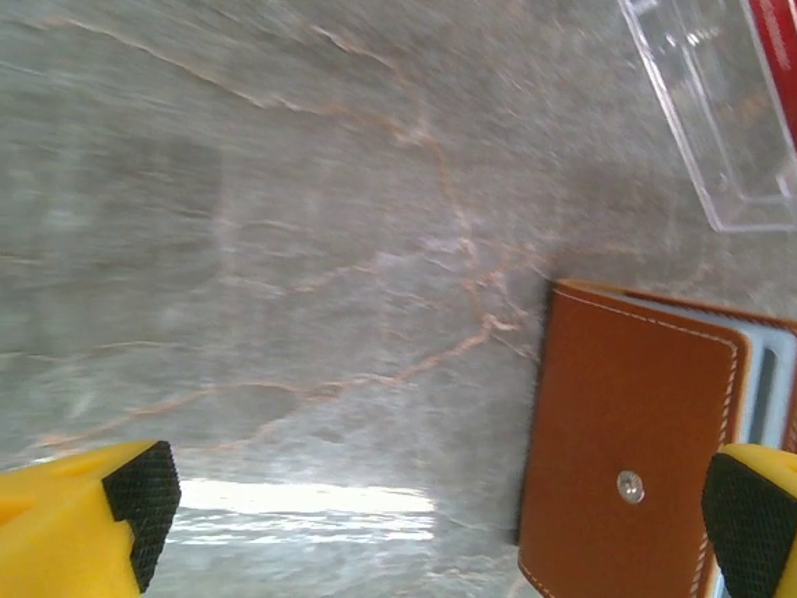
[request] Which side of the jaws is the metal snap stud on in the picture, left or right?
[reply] right
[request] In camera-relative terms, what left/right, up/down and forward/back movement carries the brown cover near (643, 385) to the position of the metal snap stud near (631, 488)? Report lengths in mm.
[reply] 3 to the left; 30 down; 2 forward
